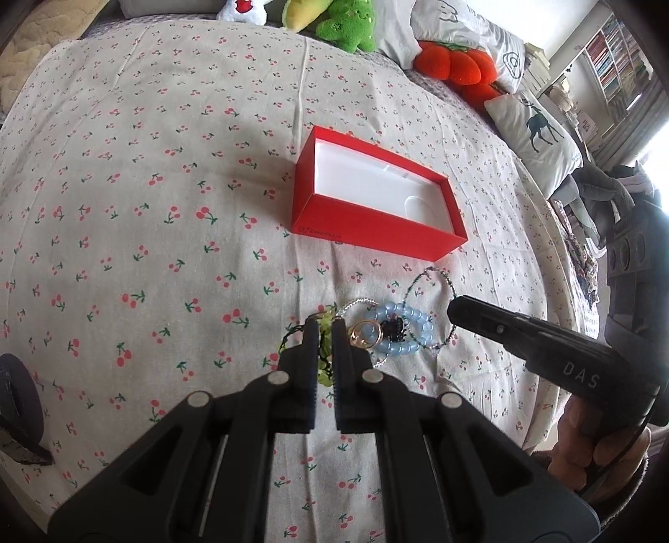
Tell me the distance from the viewpoint to the spot at pixel (258,247). Give it in centimeters. 20.2
Tell me the distance from the viewpoint to the spot at pixel (243,247). Give it in centimeters. 19.6
Tell me the distance from the viewpoint to the spot at pixel (308,278). Give it in centimeters. 21.2
Tell me the distance from the viewpoint to the spot at pixel (389,109). Give it in centimeters. 37.6
Tell me the distance from the viewpoint to the spot at pixel (218,216). Give it in centimeters. 19.6
